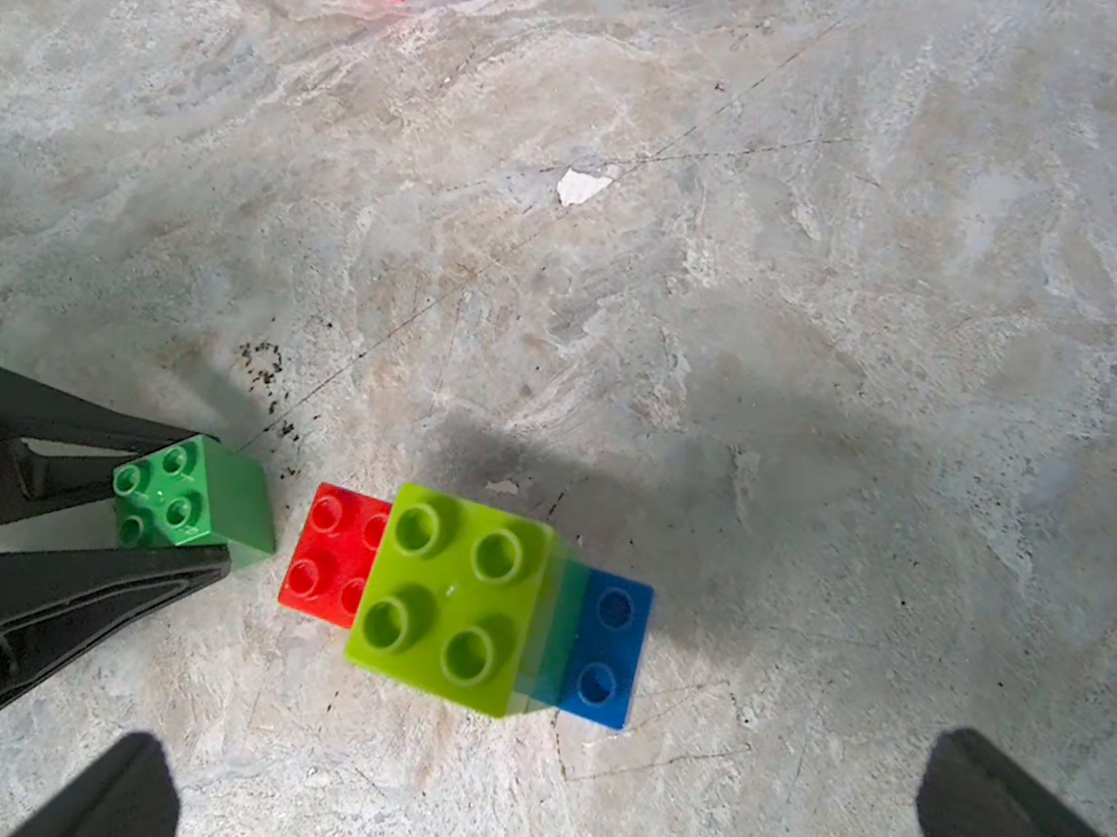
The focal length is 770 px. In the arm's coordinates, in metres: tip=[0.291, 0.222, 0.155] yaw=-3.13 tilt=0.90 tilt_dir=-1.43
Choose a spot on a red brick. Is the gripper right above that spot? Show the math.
Red brick: at (333, 551)
Spot straight below the gripper: (618, 737)
Error right in the picture ≈ -0.072 m
Error up in the picture ≈ 0.043 m
Picture right, in the arm's axes = (cos(yaw), sin(yaw)) = (cos(-3.13), sin(-3.13)) = (-1.000, -0.012)
Picture up, in the arm's axes = (-sin(yaw), cos(yaw)) = (0.012, -1.000)
Move = error right · picture right + error up · picture up = -0.072 · (-1.000, -0.012) + 0.043 · (0.012, -1.000) = (0.073, -0.042) m
Goal = tip + move = (0.291, 0.222) + (0.073, -0.042) = (0.364, 0.180) m
Length of the move = √(0.073² + (-0.042)²) = 0.084 m
Lined up (within 0.02 m)? 0.084 ≥ 0.02, so no
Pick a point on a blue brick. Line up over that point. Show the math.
Blue brick: at (606, 646)
Spot straight below the gripper: (618, 737)
Error right in the picture ≈ 0.002 m
Error up in the picture ≈ 0.020 m
Picture right, in the arm's axes = (cos(yaw), sin(yaw)) = (cos(-3.13), sin(-3.13)) = (-1.000, -0.012)
Picture up, in the arm's axes = (-sin(yaw), cos(yaw)) = (0.012, -1.000)
Move = error right · picture right + error up · picture up = 0.002 · (-1.000, -0.012) + 0.020 · (0.012, -1.000) = (-0.002, -0.020) m
Goal = tip + move = (0.291, 0.222) + (-0.002, -0.020) = (0.289, 0.202) m
Length of the move = √((-0.002)² + (-0.020)²) = 0.02010 m
Lined up already (within 0.02 m)? 0.02010 ≥ 0.02, so no
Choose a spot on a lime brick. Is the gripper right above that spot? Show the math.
Lime brick: at (456, 597)
Spot straight below the gripper: (618, 737)
Error right in the picture ≈ -0.021 m
Error up in the picture ≈ 0.024 m
Picture right, in the arm's axes = (cos(yaw), sin(yaw)) = (cos(-3.13), sin(-3.13)) = (-1.000, -0.012)
Picture up, in the arm's axes = (-sin(yaw), cos(yaw)) = (0.012, -1.000)
Move = error right · picture right + error up · picture up = -0.021 · (-1.000, -0.012) + 0.024 · (0.012, -1.000) = (0.021, -0.024) m
Goal = tip + move = (0.291, 0.222) + (0.021, -0.024) = (0.312, 0.198) m
Length of the move = √(0.021² + (-0.024)²) = 0.032 m
Lined up (within 0.02 m)? 0.032 ≥ 0.02, so no
